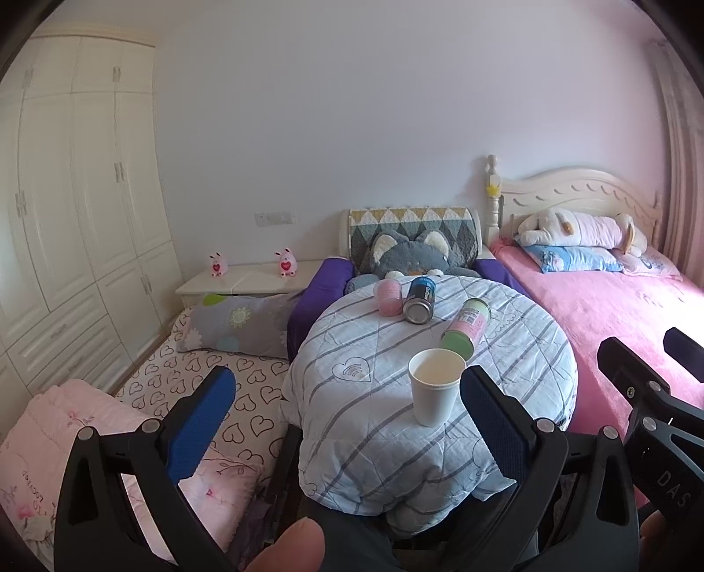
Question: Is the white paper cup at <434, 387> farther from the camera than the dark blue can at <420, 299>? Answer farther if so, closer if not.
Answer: Closer

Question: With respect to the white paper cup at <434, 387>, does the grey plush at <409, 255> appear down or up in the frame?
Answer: Up

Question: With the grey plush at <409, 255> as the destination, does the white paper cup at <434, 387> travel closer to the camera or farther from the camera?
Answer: Farther

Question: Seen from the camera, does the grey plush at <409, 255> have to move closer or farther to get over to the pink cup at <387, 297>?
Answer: Closer

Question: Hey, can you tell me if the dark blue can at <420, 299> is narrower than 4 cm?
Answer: No

